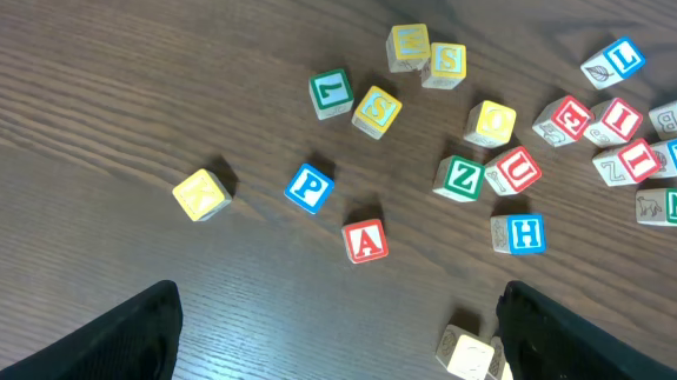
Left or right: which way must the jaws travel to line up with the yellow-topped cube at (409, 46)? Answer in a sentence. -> With the gripper as reference, the yellow-topped cube at (409, 46) sits to the right.
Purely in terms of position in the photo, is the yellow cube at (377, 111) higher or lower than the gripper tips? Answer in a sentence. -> In the photo, the yellow cube at (377, 111) appears higher than the gripper tips.
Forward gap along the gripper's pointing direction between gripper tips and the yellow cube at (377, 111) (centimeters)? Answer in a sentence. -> Looking down the gripper's axis, the fingertips are behind the yellow cube at (377, 111) by 23.2 cm.
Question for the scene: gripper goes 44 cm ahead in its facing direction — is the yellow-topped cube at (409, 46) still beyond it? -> No
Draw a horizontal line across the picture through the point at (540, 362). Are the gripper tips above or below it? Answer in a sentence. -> In the picture, the gripper tips are above the point at (540, 362).
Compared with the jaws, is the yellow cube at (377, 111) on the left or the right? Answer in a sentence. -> Relative to the gripper, the yellow cube at (377, 111) is on the right.
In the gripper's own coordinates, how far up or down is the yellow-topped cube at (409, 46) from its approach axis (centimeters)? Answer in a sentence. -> On the wrist cam picture, the yellow-topped cube at (409, 46) is away from where the fingers aim, vertically, by 2.3 cm up.
